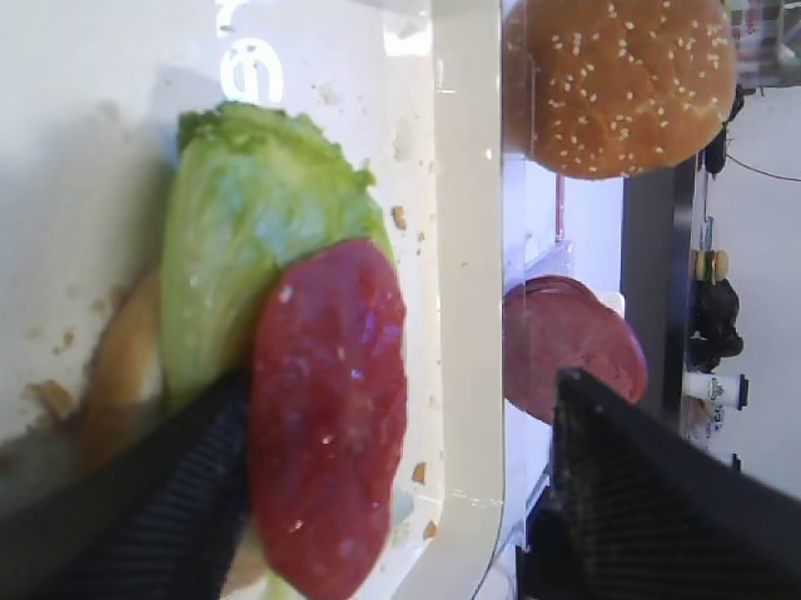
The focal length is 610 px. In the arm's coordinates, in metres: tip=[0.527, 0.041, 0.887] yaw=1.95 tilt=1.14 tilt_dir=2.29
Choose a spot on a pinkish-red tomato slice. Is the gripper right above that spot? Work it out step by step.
Pinkish-red tomato slice: pixel (332, 414)
Going straight down, the gripper lands at: (352, 404)
Gap right in the image ≈ -0.006 m
Gap up in the image ≈ -0.001 m
Image right, in the arm's axes = (cos(yaw), sin(yaw)) = (cos(1.95), sin(1.95)) = (-0.370, 0.929)
Image up, in the arm's axes = (-sin(yaw), cos(yaw)) = (-0.929, -0.370)
Move = gap right × image right + gap up × image up = -0.006 × (-0.370, 0.929) + (-0.001) × (-0.929, -0.370) = (0.003, -0.005) m
Goal = tip + move = (0.527, 0.041) + (0.003, -0.005) = (0.530, 0.036) m
Distance to move = √(0.003² + (-0.005)²) = 0.006 m
Lined up (within 0.02 m)? 0.006 < 0.02, so yes
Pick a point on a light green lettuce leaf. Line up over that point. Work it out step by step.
Light green lettuce leaf: pixel (252, 239)
Going straight down, the gripper lands at: (352, 404)
Gap right in the image ≈ -0.018 m
Gap up in the image ≈ 0.034 m
Image right, in the arm's axes = (cos(yaw), sin(yaw)) = (cos(1.95), sin(1.95)) = (-0.370, 0.929)
Image up, in the arm's axes = (-sin(yaw), cos(yaw)) = (-0.929, -0.370)
Move = gap right × image right + gap up × image up = -0.018 × (-0.370, 0.929) + 0.034 × (-0.929, -0.370) = (-0.025, -0.029) m
Goal = tip + move = (0.527, 0.041) + (-0.025, -0.029) = (0.502, 0.012) m
Distance to move = √((-0.025)² + (-0.029)²) = 0.038 m
Lined up to begin with (within 0.02 m)? 0.038 ≥ 0.02, so no
